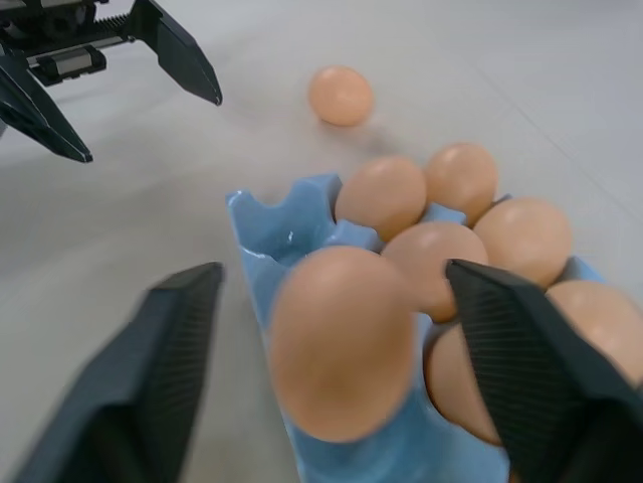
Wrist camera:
Tell me how far into the scene the egg at 342,342 sits, measured from the camera. Give it in centimetres. 10.1
Judge whether the spot at 605,302 lies more than 36 cm away from the camera. No
What's the depth of the spot at 406,162 in this frame? Give it in centimetres. 19.3
Camera distance of the spot at 335,287? Give it in centimetres. 10.7
Where along the depth axis is the spot at 318,94, counting from the camera? Give it in centimetres. 27.9
